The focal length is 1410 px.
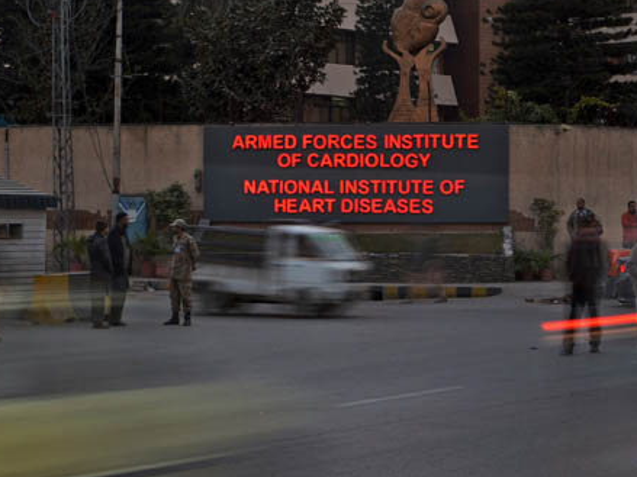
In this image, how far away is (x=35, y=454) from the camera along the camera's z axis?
6.31m

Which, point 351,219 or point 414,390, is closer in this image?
point 414,390

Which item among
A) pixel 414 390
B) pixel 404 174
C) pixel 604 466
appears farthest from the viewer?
pixel 404 174

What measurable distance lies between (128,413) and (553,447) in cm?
452

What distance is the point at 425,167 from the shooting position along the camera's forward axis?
116 ft

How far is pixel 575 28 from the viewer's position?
50.2 metres

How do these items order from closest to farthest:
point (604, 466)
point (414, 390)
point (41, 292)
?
1. point (41, 292)
2. point (604, 466)
3. point (414, 390)

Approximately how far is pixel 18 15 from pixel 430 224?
20.7 m

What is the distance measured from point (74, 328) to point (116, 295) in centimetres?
197

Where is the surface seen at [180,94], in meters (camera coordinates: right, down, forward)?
(-4.90, -5.10, 49.86)

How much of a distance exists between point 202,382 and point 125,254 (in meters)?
14.2

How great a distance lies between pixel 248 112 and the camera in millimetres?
42392

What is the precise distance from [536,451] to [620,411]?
2279 mm

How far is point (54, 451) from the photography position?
6.38m

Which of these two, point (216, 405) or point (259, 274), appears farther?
point (259, 274)

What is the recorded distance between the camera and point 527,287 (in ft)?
106

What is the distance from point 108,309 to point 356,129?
28122mm

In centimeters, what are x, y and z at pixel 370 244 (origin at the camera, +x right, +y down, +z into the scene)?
(125, 14, 3386)

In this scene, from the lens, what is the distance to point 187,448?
274 inches

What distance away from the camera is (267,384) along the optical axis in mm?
7681

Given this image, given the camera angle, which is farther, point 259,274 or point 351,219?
point 351,219

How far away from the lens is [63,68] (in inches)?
1358

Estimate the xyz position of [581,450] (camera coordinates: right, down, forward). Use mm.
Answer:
(1872, 1510, 10146)
